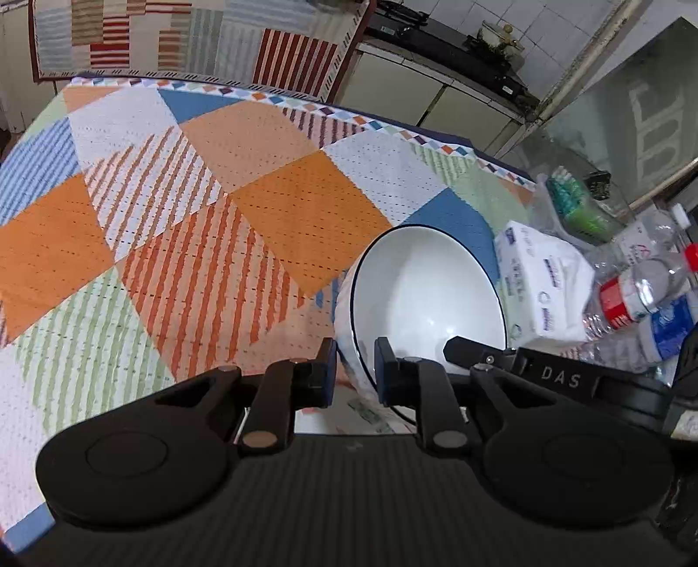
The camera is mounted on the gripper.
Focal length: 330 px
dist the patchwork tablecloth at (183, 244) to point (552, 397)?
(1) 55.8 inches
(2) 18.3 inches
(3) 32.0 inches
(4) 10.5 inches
(4) 10.5 inches

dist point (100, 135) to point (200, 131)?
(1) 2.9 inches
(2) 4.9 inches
(2) 4.9 inches

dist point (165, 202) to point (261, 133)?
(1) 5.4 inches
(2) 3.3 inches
(1) 5.4 inches

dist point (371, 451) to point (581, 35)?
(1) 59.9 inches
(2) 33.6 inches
(1) 59.9 inches

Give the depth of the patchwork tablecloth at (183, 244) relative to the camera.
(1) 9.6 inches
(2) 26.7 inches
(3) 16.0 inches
(1) 9.6 inches

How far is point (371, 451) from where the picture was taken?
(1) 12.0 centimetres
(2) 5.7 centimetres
(2) 5.7 centimetres

